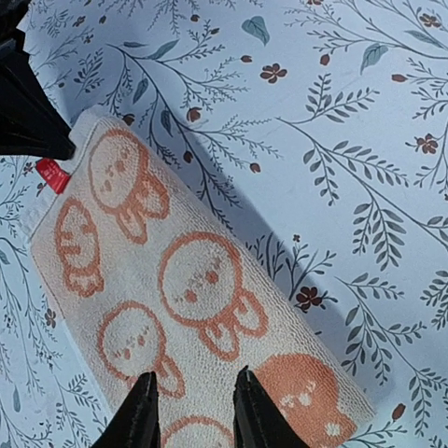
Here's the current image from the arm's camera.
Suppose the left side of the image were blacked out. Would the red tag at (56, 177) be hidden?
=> Yes
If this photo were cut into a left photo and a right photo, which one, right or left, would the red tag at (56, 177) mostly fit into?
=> Left
